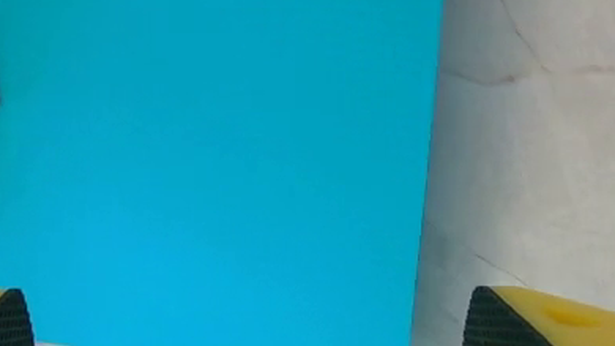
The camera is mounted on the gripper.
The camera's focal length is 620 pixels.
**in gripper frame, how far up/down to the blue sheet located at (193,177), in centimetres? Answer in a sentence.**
Go 5 cm down.

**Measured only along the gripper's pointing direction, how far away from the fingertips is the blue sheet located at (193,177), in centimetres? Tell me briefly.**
12 cm forward.

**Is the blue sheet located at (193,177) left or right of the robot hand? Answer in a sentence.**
That's left.

